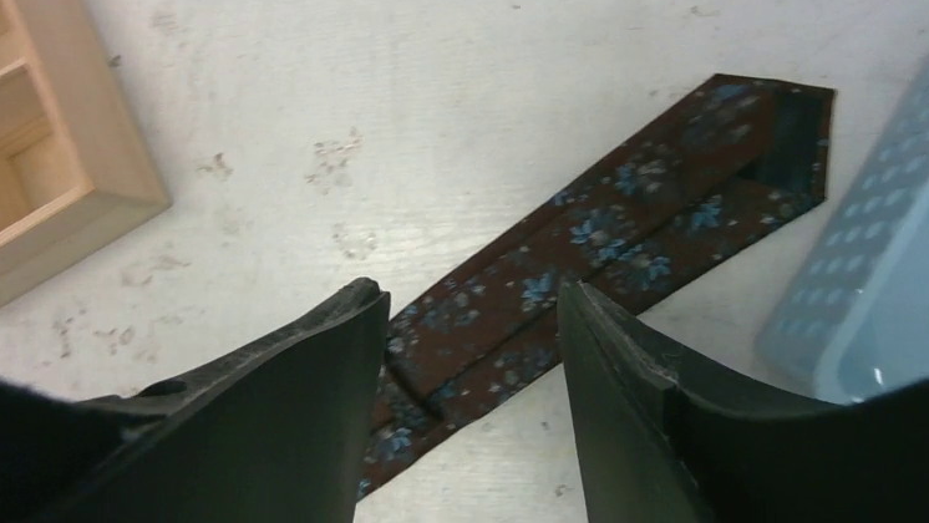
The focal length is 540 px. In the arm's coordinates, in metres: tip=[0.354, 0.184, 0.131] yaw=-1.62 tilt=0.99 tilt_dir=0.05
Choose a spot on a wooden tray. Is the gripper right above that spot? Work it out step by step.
Wooden tray: pixel (91, 164)
Going straight down, the gripper lands at: (508, 286)
Gap right in the image: about -0.196 m
Gap up in the image: about 0.056 m
Image right, in the arm's axes = (cos(yaw), sin(yaw)) = (cos(-1.62), sin(-1.62)) = (-0.049, -0.999)
Image up, in the arm's axes = (-sin(yaw), cos(yaw)) = (0.999, -0.049)
Move = gap right * image right + gap up * image up = -0.196 * (-0.049, -0.999) + 0.056 * (0.999, -0.049) = (0.066, 0.193) m
Target = tip + move = (0.354, 0.184) + (0.066, 0.193) = (0.420, 0.377) m
Distance to move = sqrt(0.066^2 + 0.193^2) = 0.204 m
Lined up (within 0.02 m)? 0.204 >= 0.02, so no
